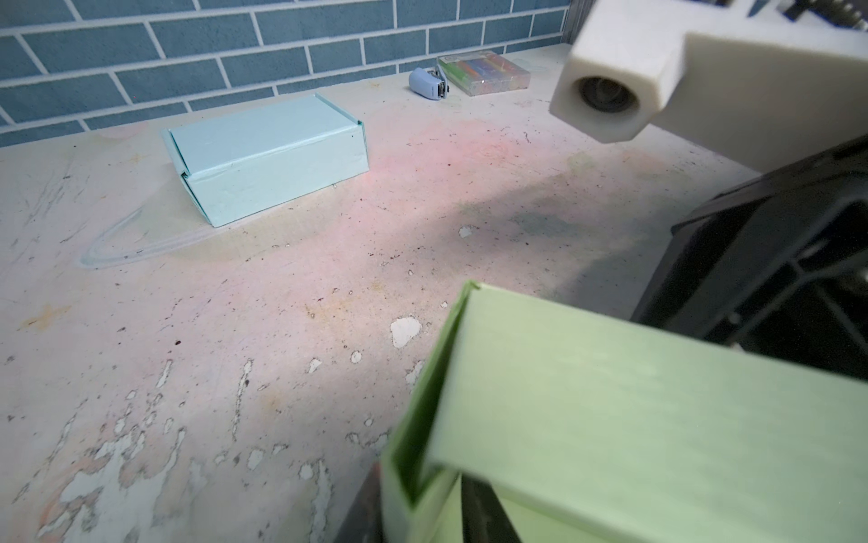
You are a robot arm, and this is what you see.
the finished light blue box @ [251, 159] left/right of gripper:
left
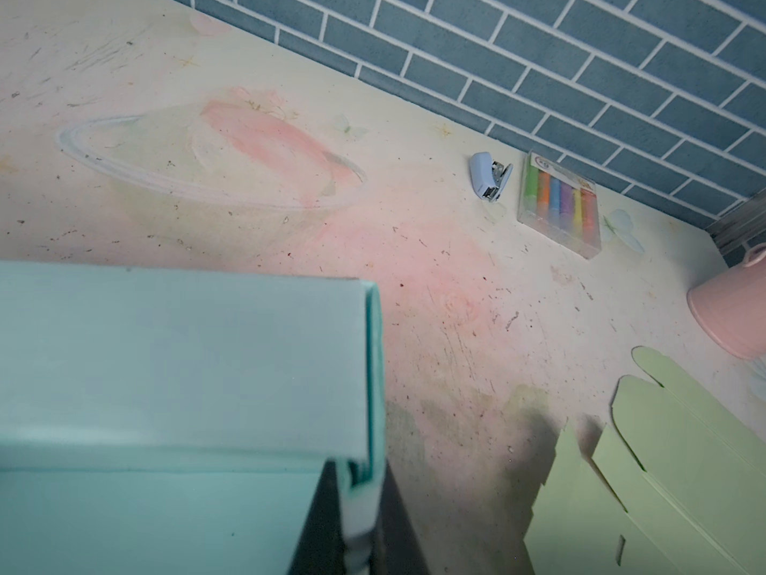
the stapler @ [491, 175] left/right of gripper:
right
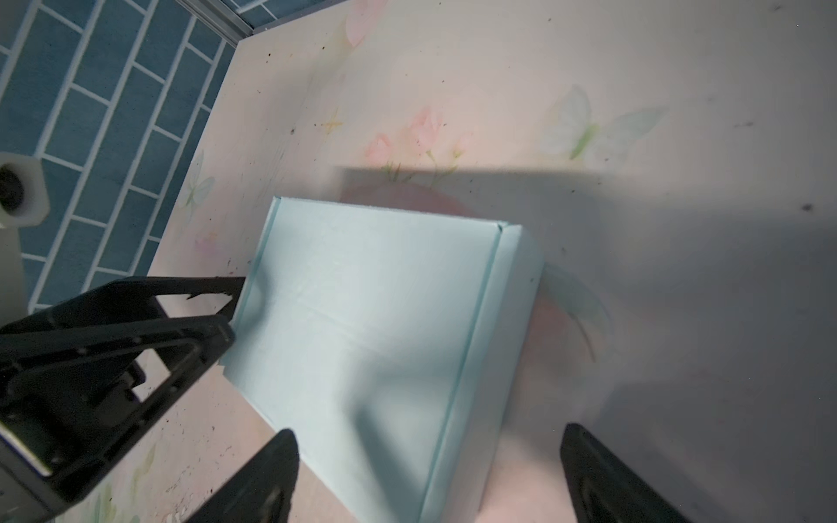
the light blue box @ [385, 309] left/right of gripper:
left
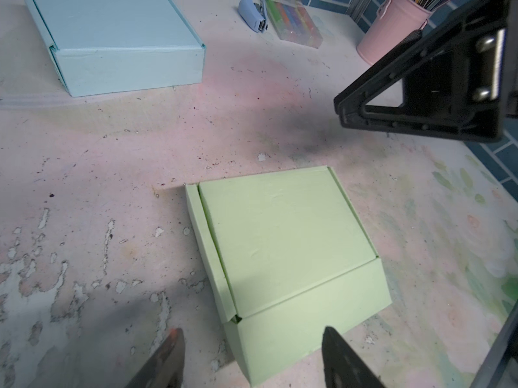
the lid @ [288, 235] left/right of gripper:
right
